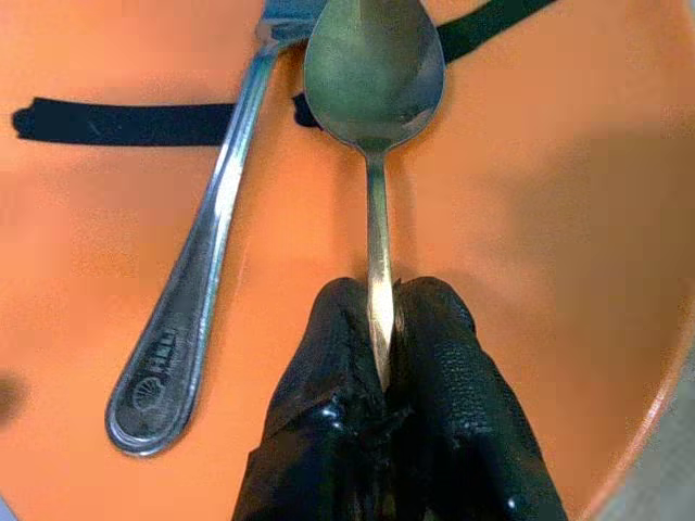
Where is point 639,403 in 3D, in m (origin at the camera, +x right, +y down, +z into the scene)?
(0.061, 0.031, 0.092)

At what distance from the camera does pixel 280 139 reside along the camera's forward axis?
12.4 cm

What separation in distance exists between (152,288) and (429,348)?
81mm

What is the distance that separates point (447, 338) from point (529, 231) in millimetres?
48

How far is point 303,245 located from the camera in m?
0.12

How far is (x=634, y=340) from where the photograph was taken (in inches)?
3.80

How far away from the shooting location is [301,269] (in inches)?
4.45

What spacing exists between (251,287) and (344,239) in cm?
2.7

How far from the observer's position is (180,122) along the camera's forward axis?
13.0 centimetres

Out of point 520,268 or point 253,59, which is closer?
point 520,268

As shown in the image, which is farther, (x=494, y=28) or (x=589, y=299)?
(x=494, y=28)

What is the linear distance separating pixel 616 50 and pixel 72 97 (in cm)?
16.1

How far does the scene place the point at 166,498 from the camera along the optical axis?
0.10 metres

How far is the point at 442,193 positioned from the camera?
0.370ft

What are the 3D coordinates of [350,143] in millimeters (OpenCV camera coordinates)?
(0, -29, 113)

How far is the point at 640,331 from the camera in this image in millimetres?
97
